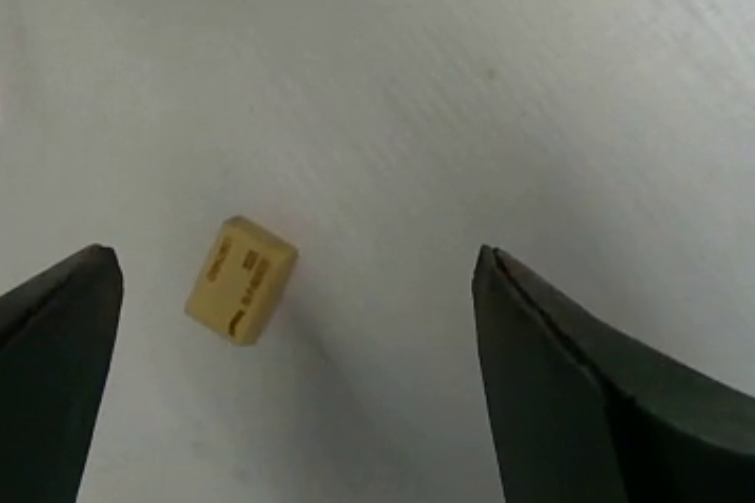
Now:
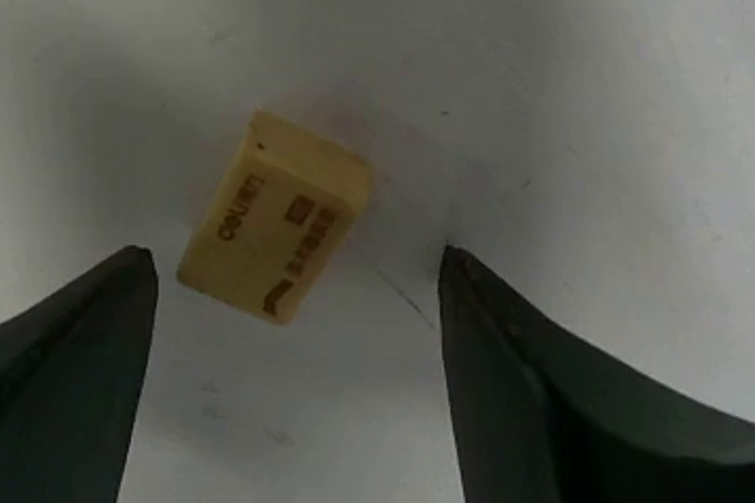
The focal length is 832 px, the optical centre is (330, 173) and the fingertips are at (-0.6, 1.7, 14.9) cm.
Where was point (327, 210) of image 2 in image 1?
[265, 260]
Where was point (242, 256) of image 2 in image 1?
[218, 293]
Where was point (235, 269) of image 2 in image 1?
[215, 302]
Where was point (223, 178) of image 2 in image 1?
[214, 240]
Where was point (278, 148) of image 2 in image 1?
[244, 227]
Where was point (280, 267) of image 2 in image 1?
[238, 300]
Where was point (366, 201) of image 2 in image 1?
[291, 263]
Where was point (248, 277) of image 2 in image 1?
[221, 308]
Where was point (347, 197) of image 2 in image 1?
[278, 254]
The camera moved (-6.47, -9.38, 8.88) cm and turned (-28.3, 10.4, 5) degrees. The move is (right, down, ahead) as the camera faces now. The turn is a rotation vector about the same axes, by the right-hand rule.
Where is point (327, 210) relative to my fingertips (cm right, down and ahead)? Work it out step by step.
In image 1: (265, 260)
Lens distortion: small
Corrected for the turn = (265, 260) rotated by (28.3, -10.4, -5) degrees = (84, -160)
Parallax in y = -160 − 210 = -370 px
Pixels from centre = -160 − 173 = -333 px
Depth = (focal length × move down − pixels from centre × move ahead) ÷ parallax = (832 × (-9.38) − (-333) × 8.88) ÷ (-370) = (-7804.16 − (-2957.04)) ÷ (-370) = -4847.12 ÷ (-370) = 13.1 cm
Right of the camera = (x − centre x) × depth ÷ focal length = (327 − 330) × 13.1 ÷ 832 = 0.0 cm
Down from the camera = (y − centre y) × depth ÷ focal length = (210 − 173) × 13.1 ÷ 832 = 0.6 cm
From the fingertips = (right, down, depth) − fingertips = (0.0, 0.6, 13.1) − (-0.6, 1.7, 14.9) = (0.6, -1.1, -1.8) cm
Between the fingers? no
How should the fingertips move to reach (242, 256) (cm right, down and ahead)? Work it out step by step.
In image 1: (218, 293)
Lens distortion: small
Corrected for the turn = (218, 293) rotated by (28.3, -10.4, -5) degrees = (38, -118)
Parallax in y = -118 − 256 = -374 px
Pixels from centre = -118 − 173 = -291 px
Depth = (focal length × move down − pixels from centre × move ahead) ÷ parallax = (832 × (-9.38) − (-291) × 8.88) ÷ (-374) = (-7804.16 − (-2584.08)) ÷ (-374) = -5220.08 ÷ (-374) = 14.0 cm
Right of the camera = (x − centre x) × depth ÷ focal length = (242 − 330) × 14.0 ÷ 832 = -1.5 cm
Down from the camera = (y − centre y) × depth ÷ focal length = (256 − 173) × 14.0 ÷ 832 = 1.4 cm
From the fingertips = (right, down, depth) − fingertips = (-1.5, 1.4, 14.0) − (-0.6, 1.7, 14.9) = (-0.9, -0.3, -0.9) cm
Between the fingers? yes
